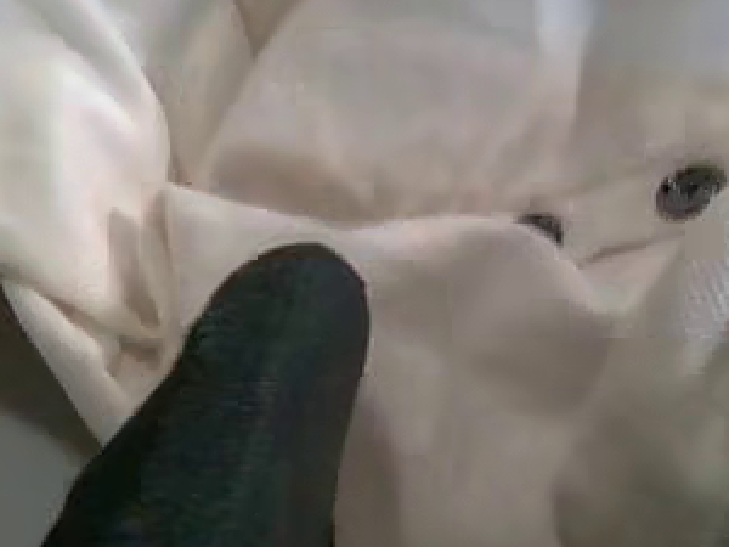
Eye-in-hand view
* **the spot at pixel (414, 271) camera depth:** 12.2 centimeters.
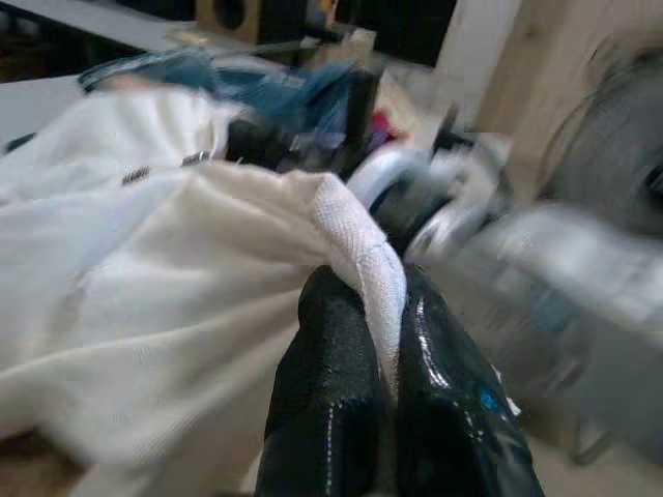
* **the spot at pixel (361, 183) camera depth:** 14.8 centimeters.
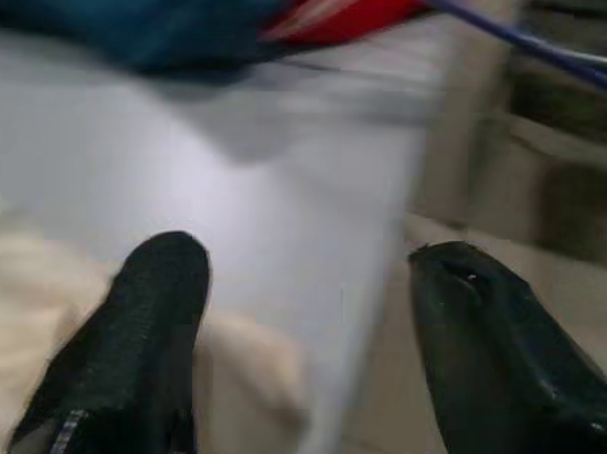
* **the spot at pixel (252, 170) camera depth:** 26.6 centimeters.
